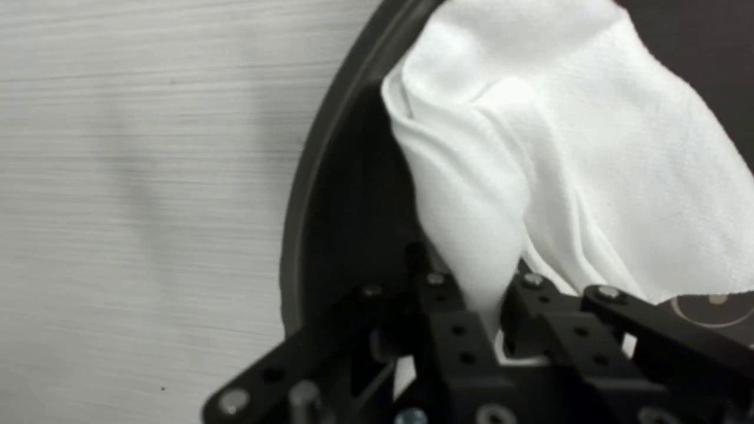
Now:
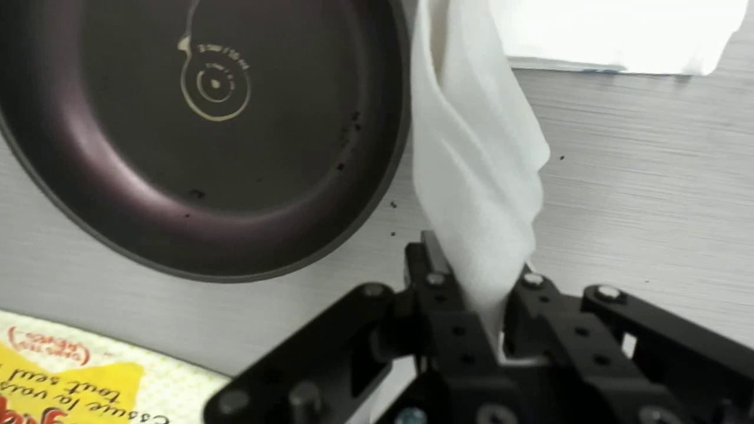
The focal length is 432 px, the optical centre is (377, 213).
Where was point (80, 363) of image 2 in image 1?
out of view
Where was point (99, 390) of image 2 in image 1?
out of view
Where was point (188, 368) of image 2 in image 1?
out of view
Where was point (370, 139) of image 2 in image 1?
out of view
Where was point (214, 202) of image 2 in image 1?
out of view
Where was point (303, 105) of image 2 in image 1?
out of view
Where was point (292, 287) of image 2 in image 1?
out of view
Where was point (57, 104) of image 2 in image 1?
hidden
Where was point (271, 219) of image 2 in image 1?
out of view
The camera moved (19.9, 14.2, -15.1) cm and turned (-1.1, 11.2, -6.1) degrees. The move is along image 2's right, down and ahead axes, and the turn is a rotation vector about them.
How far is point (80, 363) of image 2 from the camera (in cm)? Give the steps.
Same point in image 1: out of view, so can't triangulate
Depth by eye ~ 47.7 cm
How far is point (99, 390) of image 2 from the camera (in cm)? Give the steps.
Same point in image 1: out of view, so can't triangulate
Depth by eye ~ 48.1 cm
